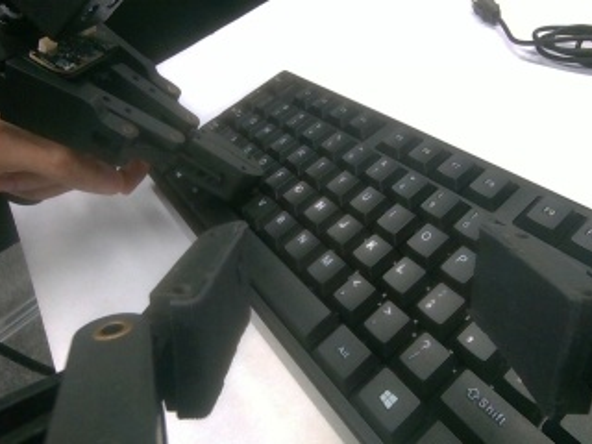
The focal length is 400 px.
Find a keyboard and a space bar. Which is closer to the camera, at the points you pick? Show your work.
Keyboard: pixel (372, 200), depth ≈ 19.4 cm
Space bar: pixel (308, 319), depth ≈ 16.4 cm
Depths: 16.4 < 19.4
Closer to the camera: space bar
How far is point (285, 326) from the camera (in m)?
0.170
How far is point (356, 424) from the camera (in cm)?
13.7
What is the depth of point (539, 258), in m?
0.079
